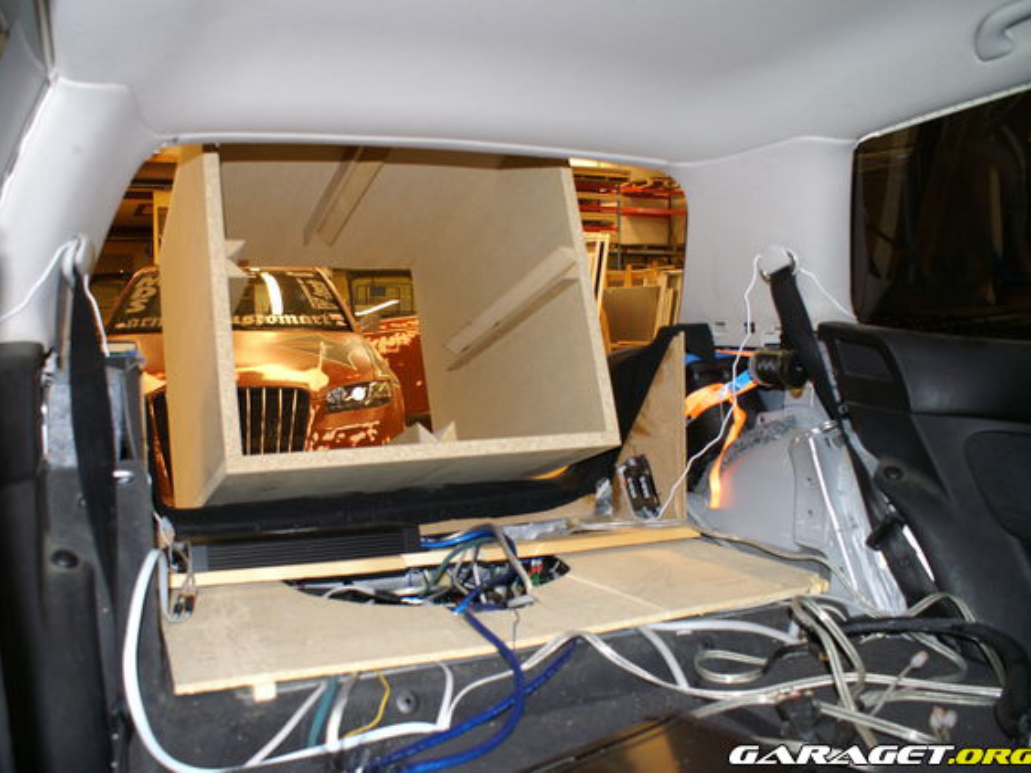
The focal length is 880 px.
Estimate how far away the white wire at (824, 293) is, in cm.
145.0
